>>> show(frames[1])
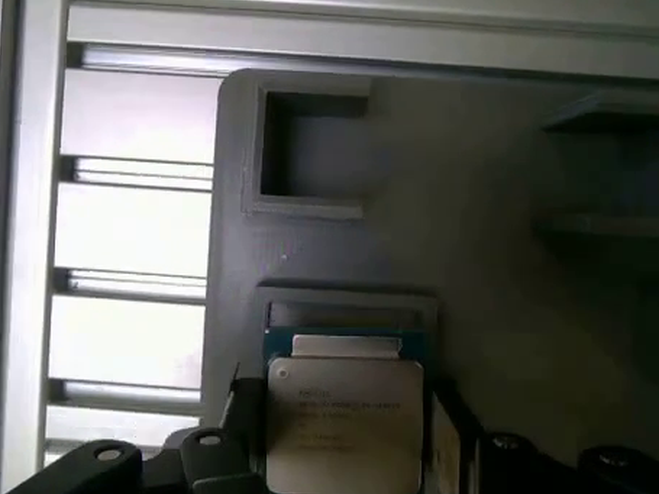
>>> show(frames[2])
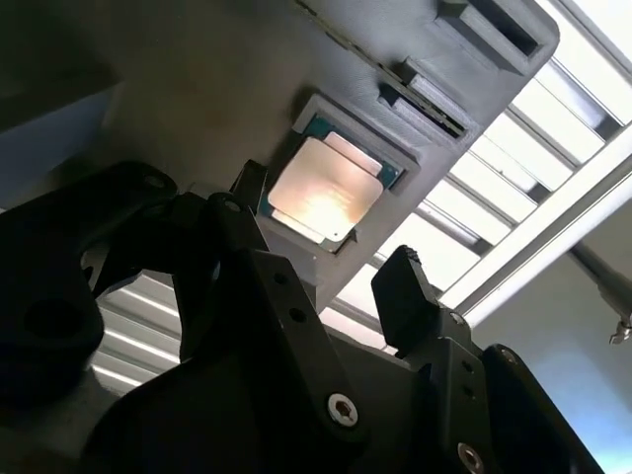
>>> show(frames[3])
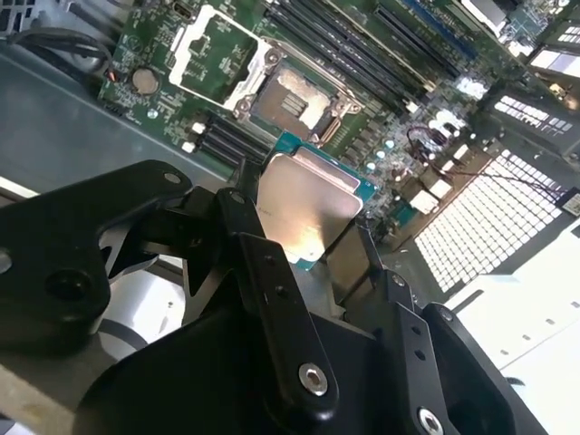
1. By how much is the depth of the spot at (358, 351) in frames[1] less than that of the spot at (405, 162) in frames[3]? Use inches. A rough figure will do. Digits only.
7
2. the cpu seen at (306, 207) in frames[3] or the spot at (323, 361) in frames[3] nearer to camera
spot at (323, 361) in frames[3]
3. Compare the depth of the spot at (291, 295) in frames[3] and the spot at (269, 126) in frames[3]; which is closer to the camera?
spot at (291, 295) in frames[3]
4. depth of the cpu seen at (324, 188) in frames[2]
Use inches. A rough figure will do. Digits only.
7
